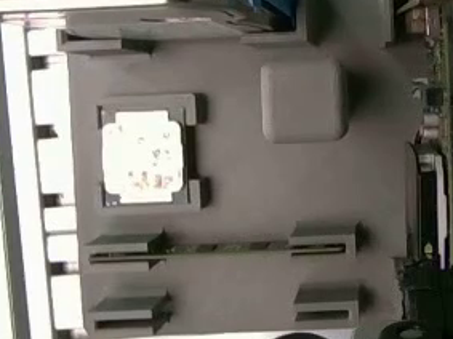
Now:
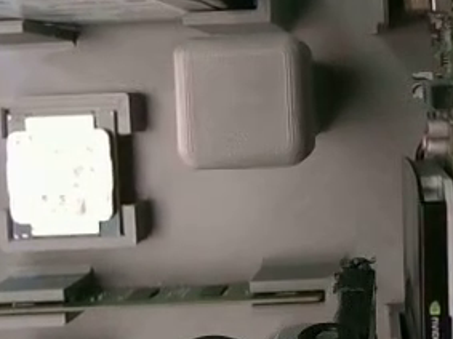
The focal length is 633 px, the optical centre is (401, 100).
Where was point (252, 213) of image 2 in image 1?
[288, 186]
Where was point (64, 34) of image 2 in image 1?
[146, 48]
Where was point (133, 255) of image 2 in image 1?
[197, 218]
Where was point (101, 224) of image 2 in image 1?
[173, 194]
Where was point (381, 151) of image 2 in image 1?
[388, 138]
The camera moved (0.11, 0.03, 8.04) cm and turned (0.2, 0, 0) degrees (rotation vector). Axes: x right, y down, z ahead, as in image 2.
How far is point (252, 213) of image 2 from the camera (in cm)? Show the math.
Match in image 1: (288, 186)
Lens distortion: small
With the camera's turn undone = (288, 186) rotated by (-0.2, 0, 0) degrees = (288, 188)
Shift in x = 288 - 252 = 36 px
Pixels from centre = 288 - 401 = -113 px
Depth = (focal length * move right - pixels from centre * move ahead) / shift = (633 * 0.11 - (-113) * 8.04) / 36 = (69.63 - (-908.52)) / 36 = 978.15 / 36 = 27.2 cm
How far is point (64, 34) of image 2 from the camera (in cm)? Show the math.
Match in image 1: (146, 48)
Lens distortion: small
With the camera's turn undone = (146, 48) rotated by (-0.2, 0, 0) degrees = (146, 50)
Shift in x = 146 - 64 = 82 px
Pixels from centre = 146 - 401 = -255 px
Depth = (focal length * move right - pixels from centre * move ahead) / shift = (633 * 0.11 - (-255) * 8.04) / 82 = (69.63 - (-2050.2)) / 82 = 2119.83 / 82 = 25.9 cm
